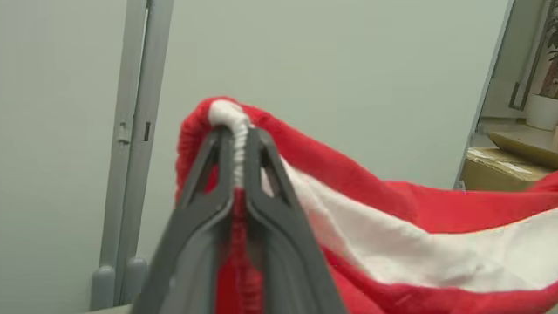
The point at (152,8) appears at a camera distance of 58.4 centimetres.
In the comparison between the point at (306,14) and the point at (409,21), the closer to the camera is the point at (306,14).
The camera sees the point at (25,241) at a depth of 59.0 centimetres.
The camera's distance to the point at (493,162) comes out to 122.5 centimetres.
